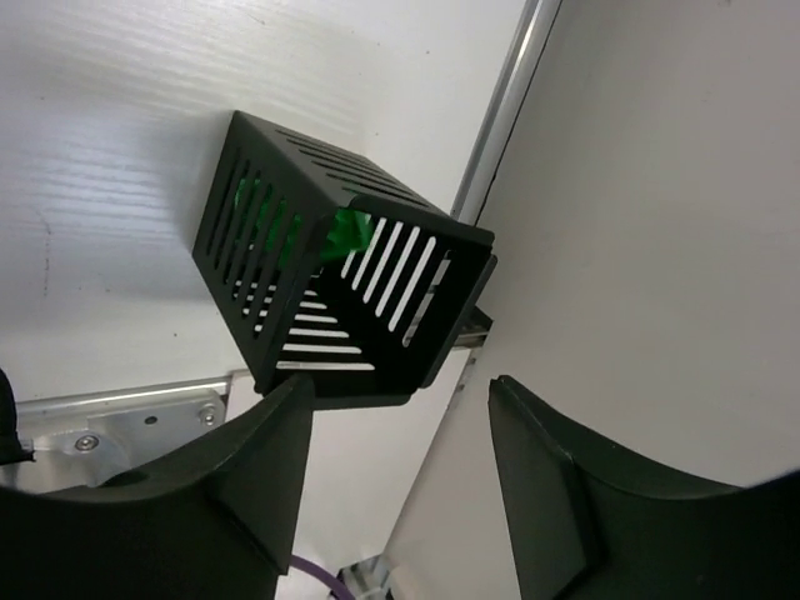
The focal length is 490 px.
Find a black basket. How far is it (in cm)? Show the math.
Location: (368, 321)
Edge pixels: (198, 233), (459, 328)
Span in the image = √((459 − 198)² + (328 − 233)²) = 278 px
Real span ≈ 12.8 cm
Depth = focal length × real span ÷ span in the image = 490 × 12.8 ÷ 278 = 22.6 cm
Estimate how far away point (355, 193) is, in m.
0.17
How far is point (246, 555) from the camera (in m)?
0.08
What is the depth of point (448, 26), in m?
0.25
